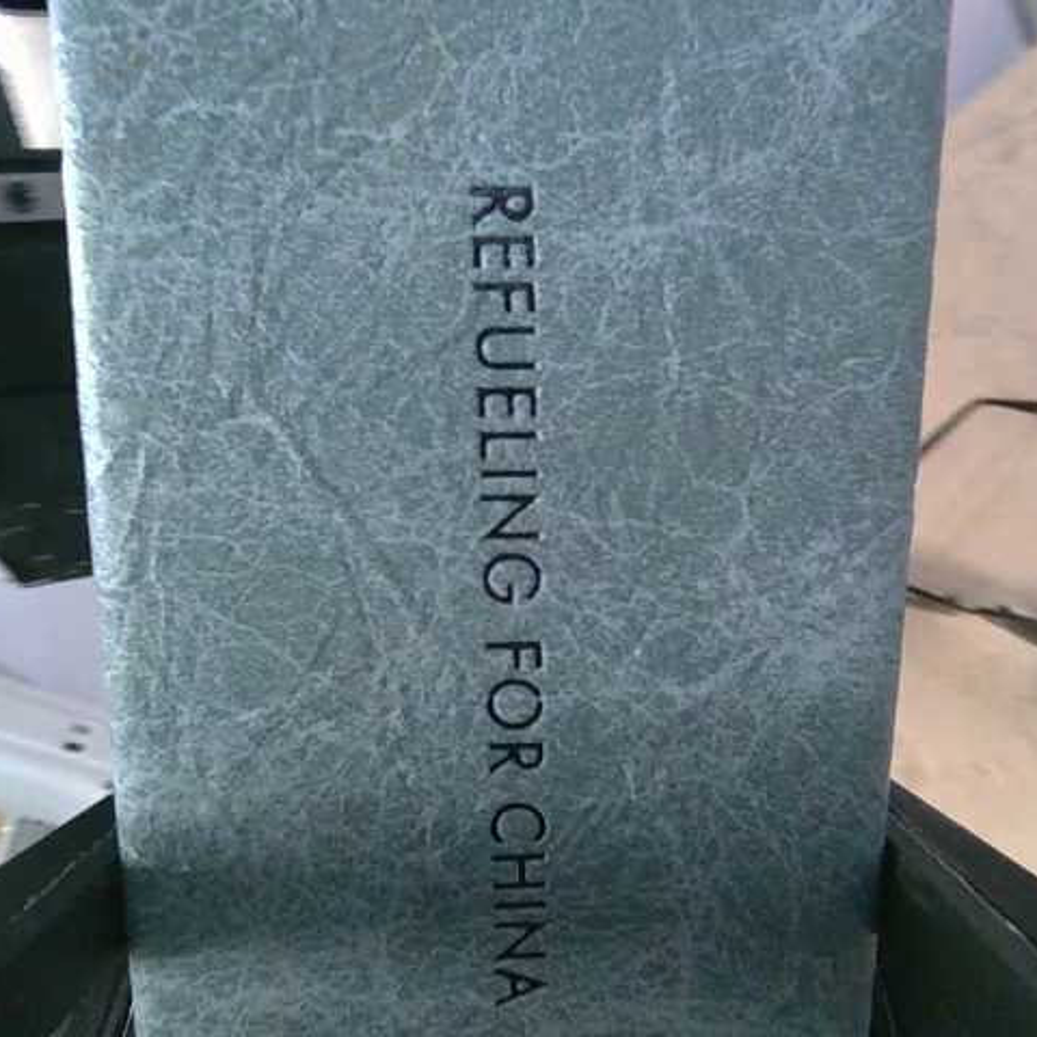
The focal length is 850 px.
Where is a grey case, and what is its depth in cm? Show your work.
Pixel: (500, 318)
Edges: (91, 518), (908, 518)
Apparent span = 908 − 91 = 817 px
Actual span ≈ 6.7 cm
Distance from the camera = focal length × actual span ÷ apparent span = 850 × 6.7 ÷ 817 = 7.0 cm
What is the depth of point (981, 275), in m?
0.521
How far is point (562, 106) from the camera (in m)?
0.065
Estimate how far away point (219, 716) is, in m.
0.071
